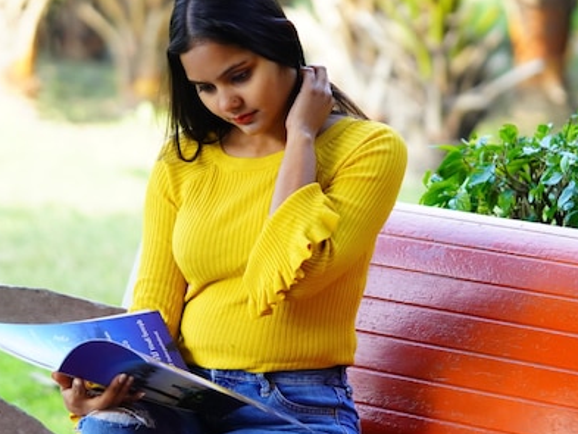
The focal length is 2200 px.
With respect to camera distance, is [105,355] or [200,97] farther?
[200,97]

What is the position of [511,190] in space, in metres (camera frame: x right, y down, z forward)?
(0.49, -0.06, 4.86)

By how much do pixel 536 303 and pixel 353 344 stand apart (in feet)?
1.17

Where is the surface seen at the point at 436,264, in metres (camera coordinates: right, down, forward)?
(0.29, 0.09, 4.38)

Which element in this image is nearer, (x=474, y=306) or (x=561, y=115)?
(x=474, y=306)

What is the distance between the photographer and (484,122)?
1777 centimetres

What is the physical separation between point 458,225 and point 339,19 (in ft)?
35.6

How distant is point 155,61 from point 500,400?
1450cm

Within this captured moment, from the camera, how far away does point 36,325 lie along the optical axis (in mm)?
3848

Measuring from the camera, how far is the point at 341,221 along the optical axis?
3.91 metres

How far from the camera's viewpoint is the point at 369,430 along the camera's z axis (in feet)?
14.2

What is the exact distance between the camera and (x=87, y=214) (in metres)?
12.6

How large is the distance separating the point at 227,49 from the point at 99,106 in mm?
15560

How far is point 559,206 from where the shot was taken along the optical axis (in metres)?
4.65

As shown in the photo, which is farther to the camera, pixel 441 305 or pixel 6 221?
pixel 6 221

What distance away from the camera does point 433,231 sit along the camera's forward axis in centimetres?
445

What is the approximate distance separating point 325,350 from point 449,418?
0.30 meters

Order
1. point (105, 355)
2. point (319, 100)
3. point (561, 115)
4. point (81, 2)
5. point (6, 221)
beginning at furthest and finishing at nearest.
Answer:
point (81, 2) > point (561, 115) > point (6, 221) > point (319, 100) > point (105, 355)

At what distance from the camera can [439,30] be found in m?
14.6

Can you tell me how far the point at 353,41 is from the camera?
50.3ft

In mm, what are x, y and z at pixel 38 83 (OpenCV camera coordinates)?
(-2211, -1183, 19490)

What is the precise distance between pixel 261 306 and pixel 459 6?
35.8 ft

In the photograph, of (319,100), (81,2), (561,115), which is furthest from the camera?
(81,2)
